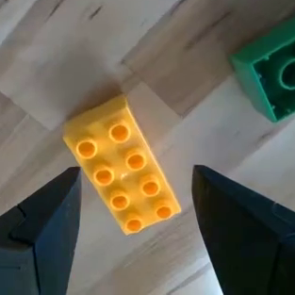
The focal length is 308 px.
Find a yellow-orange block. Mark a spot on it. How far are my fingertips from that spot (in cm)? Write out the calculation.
Where the fingertips would meet: at (141, 178), depth ~ 10.9 cm
Yellow-orange block: at (123, 165), depth ~ 14.3 cm
Ahead = object depth - fingertip depth = 14.3 - 10.9 = 3.4 cm
Right of the fingertips ~ -0.5 cm
Down from the fingertips ~ 0.0 cm
Distance = sqrt(ahead**2 + right**2 + down**2) = sqrt(3.4**2 + (-0.5)**2 + 0.0**2) = 3.4 cm
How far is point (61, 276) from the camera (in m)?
0.080
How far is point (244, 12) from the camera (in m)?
0.139
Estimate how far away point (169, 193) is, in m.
0.152
